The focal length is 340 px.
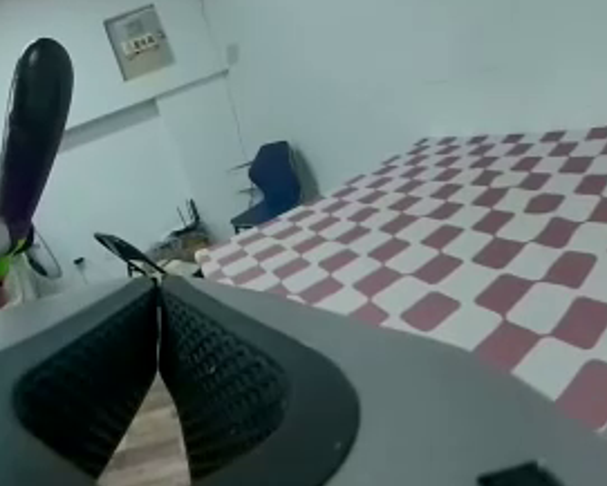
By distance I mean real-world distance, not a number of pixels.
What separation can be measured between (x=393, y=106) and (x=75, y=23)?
241.6 centimetres

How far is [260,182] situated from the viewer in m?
2.526

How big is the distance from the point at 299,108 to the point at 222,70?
88.5 centimetres

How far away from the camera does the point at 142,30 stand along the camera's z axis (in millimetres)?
2090

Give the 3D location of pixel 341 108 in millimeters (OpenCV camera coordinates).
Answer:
(232, -686, 1782)

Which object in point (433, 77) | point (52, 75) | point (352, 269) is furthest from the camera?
point (433, 77)

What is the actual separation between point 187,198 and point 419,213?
7.273 feet

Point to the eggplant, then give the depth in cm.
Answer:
(34, 126), 14.9 cm

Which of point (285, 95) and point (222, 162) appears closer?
point (285, 95)

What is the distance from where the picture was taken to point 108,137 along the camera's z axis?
2.279m

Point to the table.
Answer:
(498, 213)

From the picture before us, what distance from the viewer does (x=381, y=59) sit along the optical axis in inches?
53.21

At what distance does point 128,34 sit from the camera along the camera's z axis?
80.85 inches

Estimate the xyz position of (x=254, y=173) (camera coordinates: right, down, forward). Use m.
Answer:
(-0.351, -0.504, 2.536)

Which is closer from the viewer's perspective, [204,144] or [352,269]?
[352,269]

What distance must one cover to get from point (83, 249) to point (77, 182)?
0.586 metres

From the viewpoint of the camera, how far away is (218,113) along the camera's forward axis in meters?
2.590

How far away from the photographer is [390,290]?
0.683 m

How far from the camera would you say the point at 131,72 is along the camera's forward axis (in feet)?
7.099
